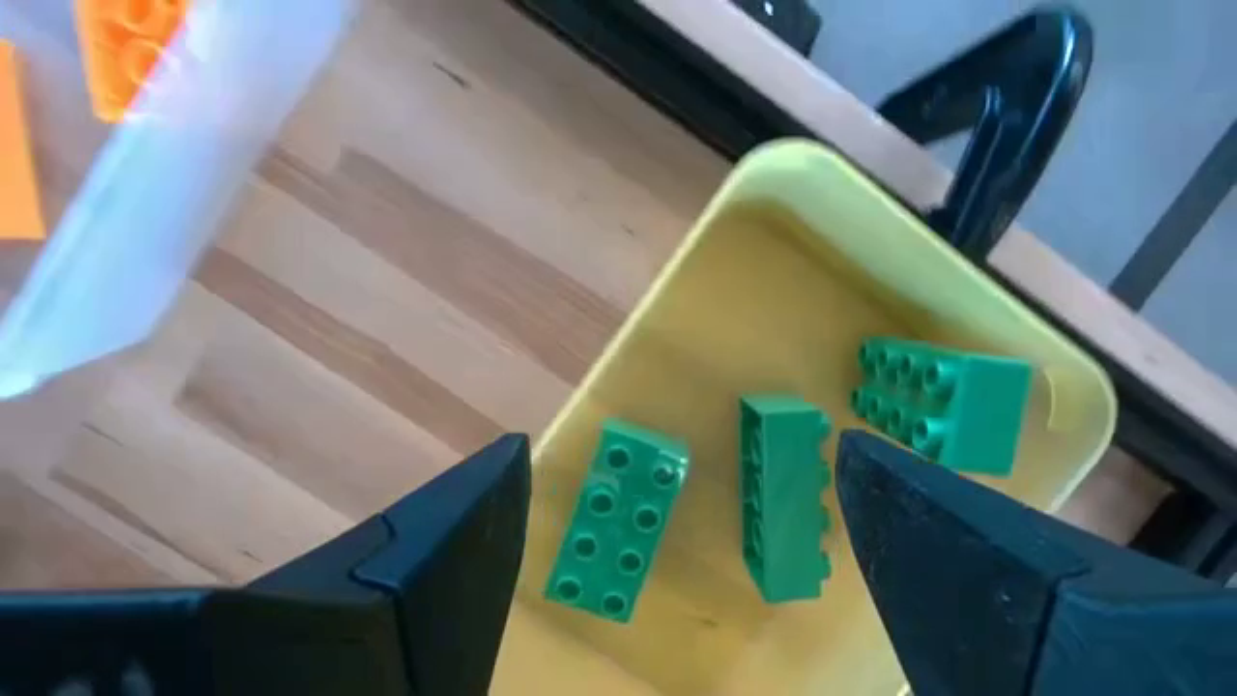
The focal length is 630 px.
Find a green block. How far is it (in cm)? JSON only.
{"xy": [638, 472], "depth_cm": 21.0}
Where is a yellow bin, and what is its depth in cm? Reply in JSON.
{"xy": [808, 269], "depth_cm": 22.6}
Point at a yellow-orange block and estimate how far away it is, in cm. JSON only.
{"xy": [20, 182], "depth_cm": 20.4}
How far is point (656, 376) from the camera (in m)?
0.229
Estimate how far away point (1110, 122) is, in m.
1.056
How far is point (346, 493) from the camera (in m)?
0.231
